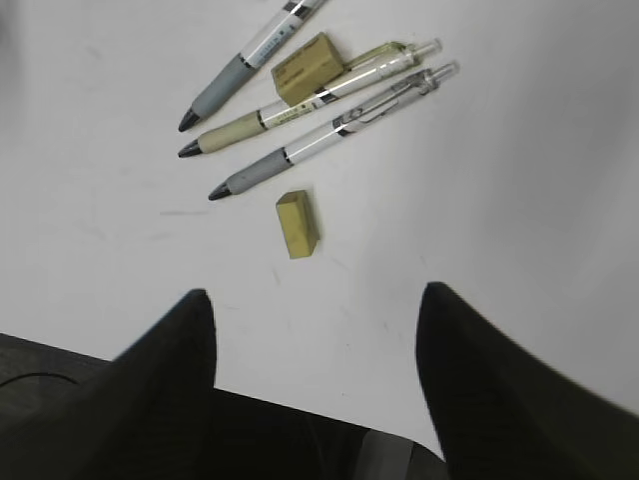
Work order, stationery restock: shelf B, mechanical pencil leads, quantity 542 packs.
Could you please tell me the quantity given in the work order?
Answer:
542 packs
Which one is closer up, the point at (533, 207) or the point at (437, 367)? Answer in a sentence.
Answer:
Of the two, the point at (533, 207) and the point at (437, 367), the one nearest the camera is the point at (437, 367).
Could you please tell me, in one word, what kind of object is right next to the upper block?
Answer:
Pen
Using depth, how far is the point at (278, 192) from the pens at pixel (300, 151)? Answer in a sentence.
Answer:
The distance separating the point at (278, 192) and the pens at pixel (300, 151) is roughly 2.8 centimetres.
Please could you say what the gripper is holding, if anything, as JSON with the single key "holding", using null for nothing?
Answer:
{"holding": null}
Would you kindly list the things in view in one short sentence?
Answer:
Three pens and two yellowish-brown blocks are on a white surface, with two dark, blurry gripper fingers in the foreground.
